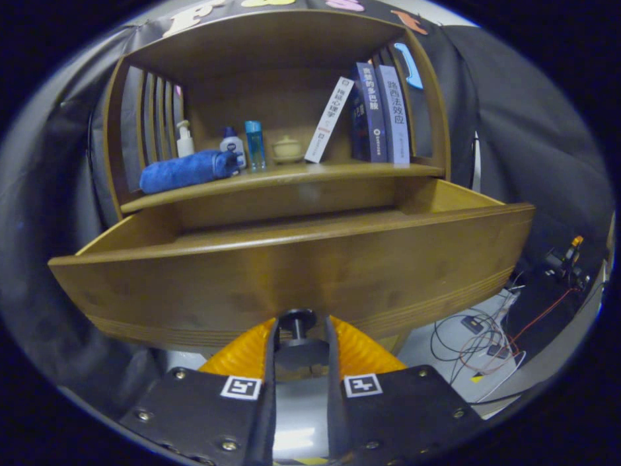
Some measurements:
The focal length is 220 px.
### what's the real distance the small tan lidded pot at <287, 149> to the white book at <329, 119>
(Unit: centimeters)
roughly 13.3 cm

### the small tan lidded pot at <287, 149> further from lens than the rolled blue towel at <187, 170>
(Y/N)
Y

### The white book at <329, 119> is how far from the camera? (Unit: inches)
It's about 15.7 in away.

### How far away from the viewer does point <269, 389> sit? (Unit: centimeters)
Its depth is about 6.1 cm.

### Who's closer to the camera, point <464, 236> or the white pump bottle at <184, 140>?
Closer: point <464, 236>

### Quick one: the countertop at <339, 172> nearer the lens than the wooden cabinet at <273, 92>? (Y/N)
Y

